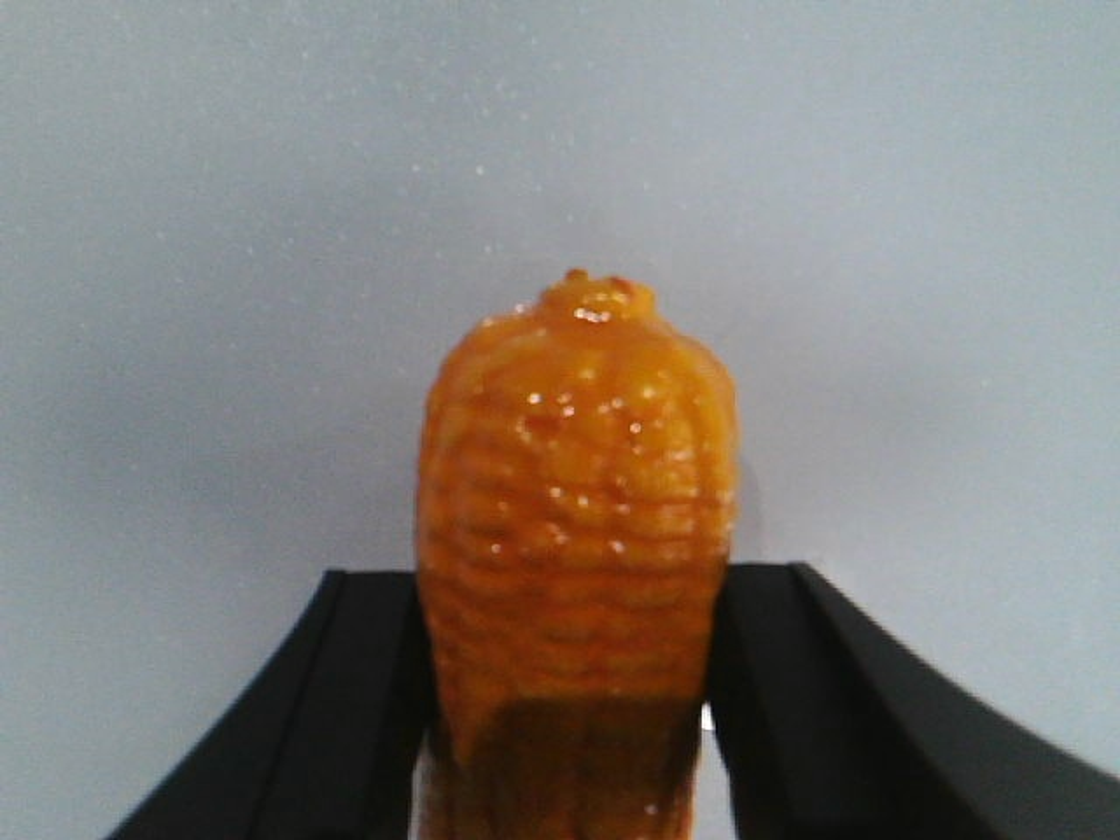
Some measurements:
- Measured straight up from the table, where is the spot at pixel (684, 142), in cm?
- Around 0.0 cm.
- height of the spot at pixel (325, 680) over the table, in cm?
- Around 6.8 cm.
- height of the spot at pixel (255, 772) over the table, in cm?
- Around 8.1 cm.
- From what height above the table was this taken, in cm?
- Around 15.4 cm.
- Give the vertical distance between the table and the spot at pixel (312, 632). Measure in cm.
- Around 6.1 cm.
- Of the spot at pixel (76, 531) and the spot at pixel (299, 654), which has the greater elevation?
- The spot at pixel (299, 654).
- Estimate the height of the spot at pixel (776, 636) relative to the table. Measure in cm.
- Around 5.8 cm.
